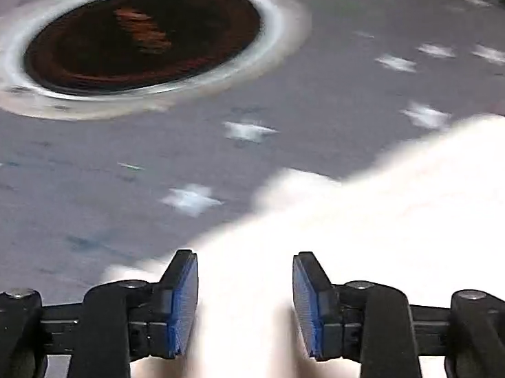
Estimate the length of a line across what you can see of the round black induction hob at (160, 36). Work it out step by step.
Actual span ≈ 22.4 cm
Edge pixels: (23, 61), (260, 18)
Span in pixels = sqrt((260 - 23)^2 + (61 - 18)^2) = 241 px
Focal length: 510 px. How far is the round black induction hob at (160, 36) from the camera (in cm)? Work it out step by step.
Depth = focal length * actual span / span in pixels = 510 * 22.4 / 241 = 47.4 cm
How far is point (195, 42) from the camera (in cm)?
43.8
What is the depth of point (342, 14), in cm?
47.1
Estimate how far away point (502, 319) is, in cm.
8.2
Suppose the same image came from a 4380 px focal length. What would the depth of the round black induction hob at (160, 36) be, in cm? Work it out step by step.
Depth = focal length * actual span / span in pixels = 4380 * 22.4 / 241 = 407.1 cm
